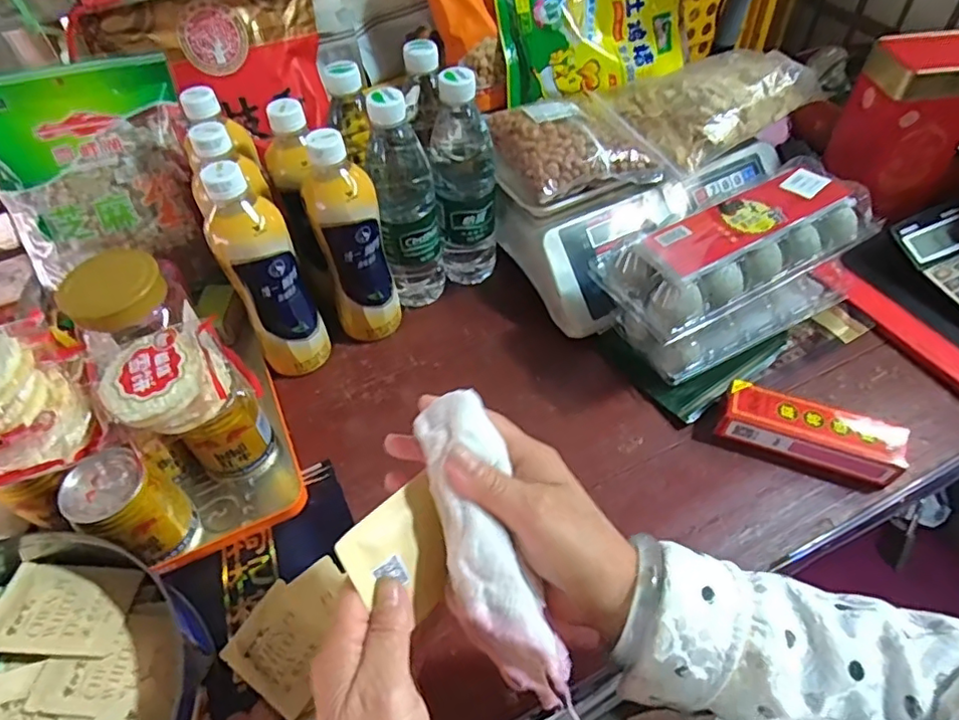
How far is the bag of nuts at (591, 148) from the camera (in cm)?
57.0
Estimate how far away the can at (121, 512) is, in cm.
43.3
